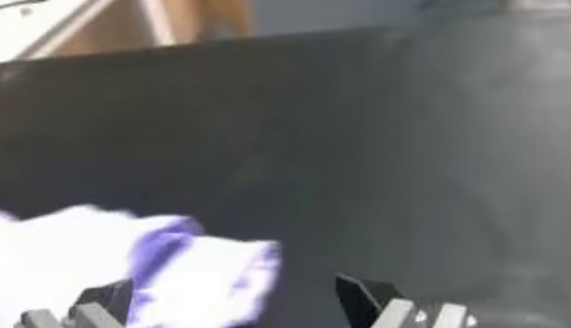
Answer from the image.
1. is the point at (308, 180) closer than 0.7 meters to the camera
Yes.
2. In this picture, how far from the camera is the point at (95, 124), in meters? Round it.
Around 0.58 meters.
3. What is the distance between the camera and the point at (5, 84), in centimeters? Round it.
Around 74 centimeters.
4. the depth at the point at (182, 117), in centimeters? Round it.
Around 55 centimeters.
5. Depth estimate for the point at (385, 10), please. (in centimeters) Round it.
Around 254 centimeters.
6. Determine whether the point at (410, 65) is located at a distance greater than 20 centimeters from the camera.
Yes.
